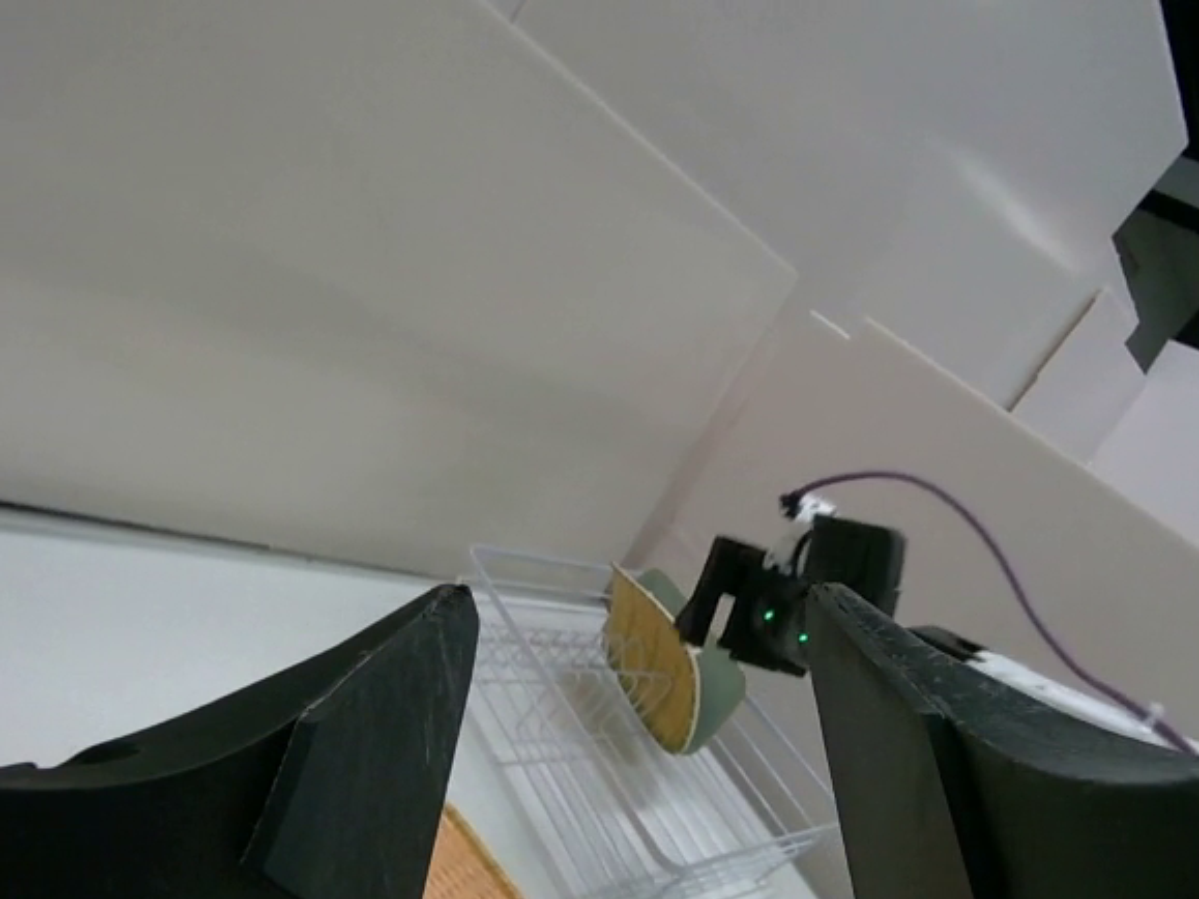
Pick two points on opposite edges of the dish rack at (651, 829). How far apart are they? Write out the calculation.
Actual size: about 50.7 cm
Opposite edges: (493, 547), (733, 892)
Size in pixels = sqrt((733 - 493)^2 + (892 - 547)^2) = 420 px
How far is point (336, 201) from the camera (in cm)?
69.6
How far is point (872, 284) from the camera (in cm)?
122.7
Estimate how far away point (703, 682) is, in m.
0.89
